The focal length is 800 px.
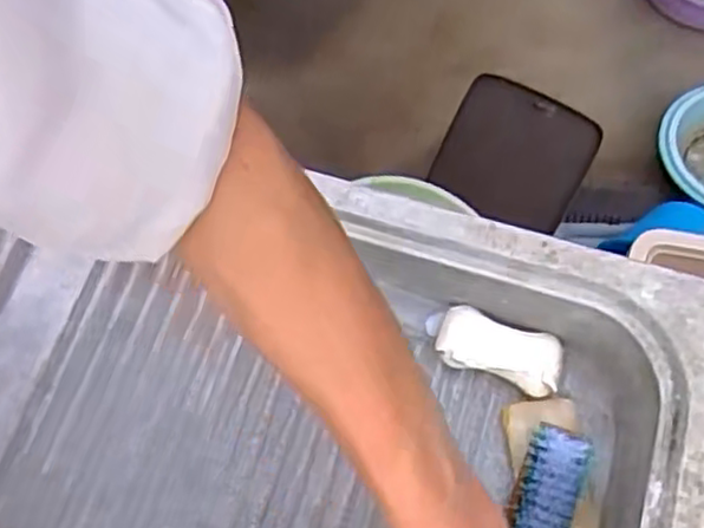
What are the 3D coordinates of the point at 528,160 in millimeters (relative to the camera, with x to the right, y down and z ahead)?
(218, -129, 1000)

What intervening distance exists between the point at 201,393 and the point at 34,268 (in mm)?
153

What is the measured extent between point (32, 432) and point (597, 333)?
396 mm

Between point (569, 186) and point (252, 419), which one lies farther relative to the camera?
point (569, 186)

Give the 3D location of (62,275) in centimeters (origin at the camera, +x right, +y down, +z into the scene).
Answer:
(-21.1, 0.9, 58.2)

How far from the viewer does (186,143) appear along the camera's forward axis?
0.879ft

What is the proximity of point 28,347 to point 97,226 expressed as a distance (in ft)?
1.013

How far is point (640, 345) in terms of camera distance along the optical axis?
0.540 meters

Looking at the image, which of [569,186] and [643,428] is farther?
[569,186]

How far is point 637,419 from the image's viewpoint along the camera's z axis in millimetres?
567

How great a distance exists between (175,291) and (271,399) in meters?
0.107

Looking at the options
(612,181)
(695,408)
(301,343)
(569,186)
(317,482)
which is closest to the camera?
(301,343)

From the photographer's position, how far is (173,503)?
0.544m

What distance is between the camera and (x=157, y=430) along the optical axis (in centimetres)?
56.2

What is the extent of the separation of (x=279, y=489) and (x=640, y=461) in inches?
10.01

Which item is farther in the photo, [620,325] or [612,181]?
[612,181]

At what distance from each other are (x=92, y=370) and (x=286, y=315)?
302 millimetres

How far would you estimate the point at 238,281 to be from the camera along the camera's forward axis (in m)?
0.310

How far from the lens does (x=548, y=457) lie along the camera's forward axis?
545 mm

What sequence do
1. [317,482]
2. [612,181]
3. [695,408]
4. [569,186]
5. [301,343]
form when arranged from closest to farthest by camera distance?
[301,343], [695,408], [317,482], [569,186], [612,181]

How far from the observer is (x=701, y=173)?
1.514 m

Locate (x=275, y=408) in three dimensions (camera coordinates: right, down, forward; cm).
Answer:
(-5.4, 10.3, 57.3)

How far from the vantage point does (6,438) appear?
543 millimetres
